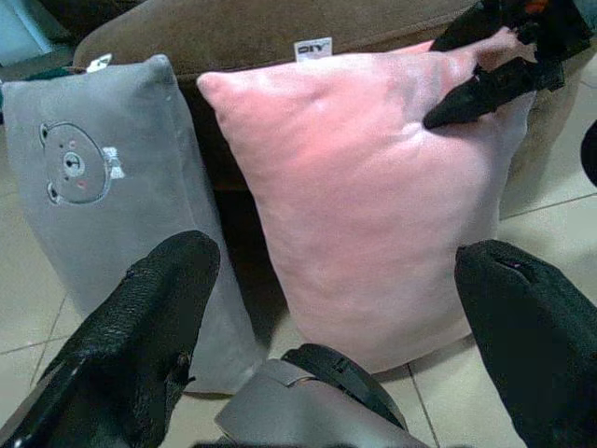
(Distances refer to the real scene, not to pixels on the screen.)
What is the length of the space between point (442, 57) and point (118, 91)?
265 mm

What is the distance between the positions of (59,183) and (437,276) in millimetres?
362

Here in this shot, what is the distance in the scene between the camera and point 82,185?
33.6cm

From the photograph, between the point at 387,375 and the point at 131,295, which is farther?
the point at 387,375

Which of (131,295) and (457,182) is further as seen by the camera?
(457,182)

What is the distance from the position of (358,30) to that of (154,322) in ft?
1.118

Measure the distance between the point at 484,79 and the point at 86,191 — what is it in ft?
1.131

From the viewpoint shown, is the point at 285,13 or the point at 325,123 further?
the point at 285,13

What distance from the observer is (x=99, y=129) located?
319 mm

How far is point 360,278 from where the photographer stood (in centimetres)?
36.0

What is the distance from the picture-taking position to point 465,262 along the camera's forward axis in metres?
0.098

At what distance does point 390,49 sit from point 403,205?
15.0 cm

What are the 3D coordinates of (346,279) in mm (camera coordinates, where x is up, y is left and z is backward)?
(-53, -42, -363)

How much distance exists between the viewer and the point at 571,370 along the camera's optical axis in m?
0.063

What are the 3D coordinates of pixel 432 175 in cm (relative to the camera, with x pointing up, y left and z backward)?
(4.0, -10.4, -30.4)

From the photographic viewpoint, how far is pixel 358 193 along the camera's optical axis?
308 millimetres

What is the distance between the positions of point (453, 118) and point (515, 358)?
0.843 ft

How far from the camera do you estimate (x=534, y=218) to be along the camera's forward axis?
0.610 m

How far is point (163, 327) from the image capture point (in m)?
0.068

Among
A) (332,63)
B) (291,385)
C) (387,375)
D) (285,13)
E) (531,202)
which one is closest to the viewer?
(291,385)

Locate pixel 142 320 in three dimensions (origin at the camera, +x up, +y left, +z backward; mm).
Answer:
(-16, 27, -63)

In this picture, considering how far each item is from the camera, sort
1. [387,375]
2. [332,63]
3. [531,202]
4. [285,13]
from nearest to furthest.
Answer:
[332,63] < [285,13] < [387,375] < [531,202]

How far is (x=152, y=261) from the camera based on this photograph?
7.8 centimetres
